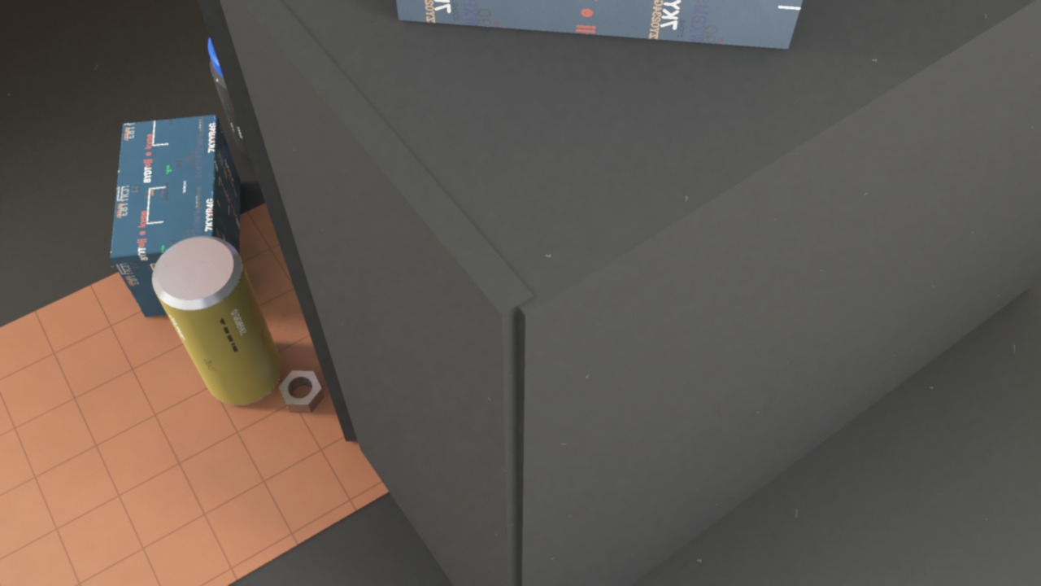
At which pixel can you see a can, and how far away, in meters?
[218, 318], 0.622 meters

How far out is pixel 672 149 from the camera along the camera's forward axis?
0.310 metres

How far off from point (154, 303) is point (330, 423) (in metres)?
0.158

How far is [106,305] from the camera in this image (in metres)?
0.762

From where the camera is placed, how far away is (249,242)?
79.2 cm

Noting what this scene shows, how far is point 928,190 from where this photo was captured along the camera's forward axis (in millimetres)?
428

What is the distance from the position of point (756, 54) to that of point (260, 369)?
0.455 metres

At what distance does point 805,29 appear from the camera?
0.337 m

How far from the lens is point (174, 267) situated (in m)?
0.619

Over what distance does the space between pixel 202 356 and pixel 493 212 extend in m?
0.414

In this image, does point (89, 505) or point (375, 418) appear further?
point (89, 505)

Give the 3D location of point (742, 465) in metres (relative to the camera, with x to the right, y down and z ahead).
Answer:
(0.128, 0.100, 0.599)

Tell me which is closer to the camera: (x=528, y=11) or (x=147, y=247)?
(x=528, y=11)

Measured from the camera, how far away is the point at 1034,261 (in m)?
0.706

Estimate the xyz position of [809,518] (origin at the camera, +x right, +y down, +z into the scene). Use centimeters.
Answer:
(18.9, 14.7, 67.7)

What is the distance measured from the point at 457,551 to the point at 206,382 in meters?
0.235

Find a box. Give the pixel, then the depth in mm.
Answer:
[171,196], 717 mm

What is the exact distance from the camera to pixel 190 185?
28.45 inches

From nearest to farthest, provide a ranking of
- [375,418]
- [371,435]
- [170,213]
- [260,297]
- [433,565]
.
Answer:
[375,418], [371,435], [433,565], [170,213], [260,297]
